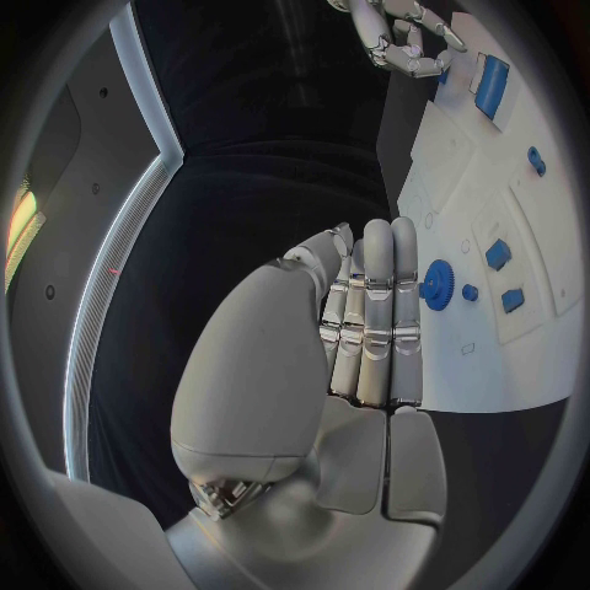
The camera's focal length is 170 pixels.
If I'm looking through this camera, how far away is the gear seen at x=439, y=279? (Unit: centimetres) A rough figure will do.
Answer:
~18cm
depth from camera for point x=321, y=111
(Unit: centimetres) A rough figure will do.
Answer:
~80cm
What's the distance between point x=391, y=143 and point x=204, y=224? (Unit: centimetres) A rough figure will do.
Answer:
~94cm
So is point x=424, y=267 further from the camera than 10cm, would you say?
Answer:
yes
